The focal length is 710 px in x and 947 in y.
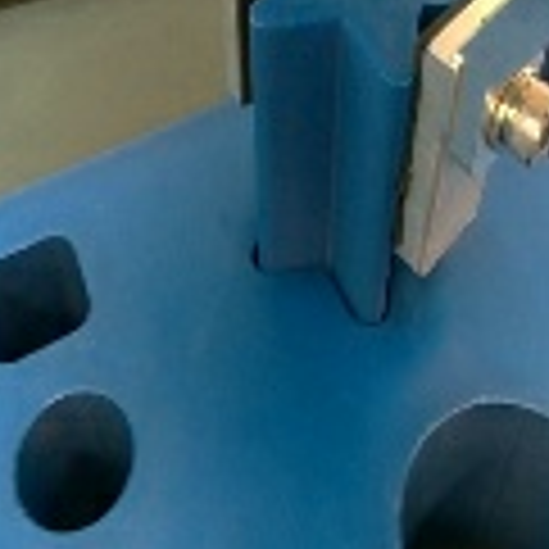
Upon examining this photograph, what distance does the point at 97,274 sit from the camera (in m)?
0.16

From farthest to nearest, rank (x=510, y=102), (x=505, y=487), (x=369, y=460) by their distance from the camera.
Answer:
(x=505, y=487)
(x=369, y=460)
(x=510, y=102)

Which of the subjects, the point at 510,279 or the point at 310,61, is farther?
the point at 510,279

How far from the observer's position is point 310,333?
0.15 m

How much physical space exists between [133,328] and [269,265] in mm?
30

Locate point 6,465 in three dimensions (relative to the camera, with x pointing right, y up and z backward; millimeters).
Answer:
(-50, -27, -135)

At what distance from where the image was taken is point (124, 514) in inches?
5.10

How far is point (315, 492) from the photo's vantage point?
131 millimetres

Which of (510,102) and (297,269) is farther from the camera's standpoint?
(297,269)

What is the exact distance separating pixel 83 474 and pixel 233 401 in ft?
0.13

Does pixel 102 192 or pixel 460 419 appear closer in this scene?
pixel 460 419

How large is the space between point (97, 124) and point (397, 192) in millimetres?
157

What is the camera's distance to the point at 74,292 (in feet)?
0.57

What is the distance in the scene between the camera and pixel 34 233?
0.539ft

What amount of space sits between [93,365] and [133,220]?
31mm

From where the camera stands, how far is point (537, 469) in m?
0.15

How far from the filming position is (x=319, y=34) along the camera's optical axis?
11.9 centimetres

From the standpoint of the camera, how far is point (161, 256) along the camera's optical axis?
160mm

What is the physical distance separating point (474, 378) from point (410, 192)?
3.6 centimetres

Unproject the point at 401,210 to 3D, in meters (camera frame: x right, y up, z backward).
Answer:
(0.023, 0.009, -0.130)

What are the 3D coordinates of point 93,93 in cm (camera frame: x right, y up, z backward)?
(-6.7, 5.0, -26.4)

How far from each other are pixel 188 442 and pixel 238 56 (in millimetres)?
59

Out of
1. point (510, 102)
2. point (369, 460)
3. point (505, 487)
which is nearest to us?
point (510, 102)
